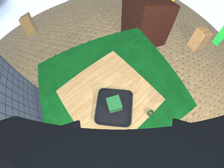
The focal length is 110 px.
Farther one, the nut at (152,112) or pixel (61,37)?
Pixel (61,37).

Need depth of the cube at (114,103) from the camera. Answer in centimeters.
41.0 centimeters.

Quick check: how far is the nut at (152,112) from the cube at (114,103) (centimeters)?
16.8 centimeters.

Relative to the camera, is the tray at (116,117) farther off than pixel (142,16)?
No.

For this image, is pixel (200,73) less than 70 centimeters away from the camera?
No.

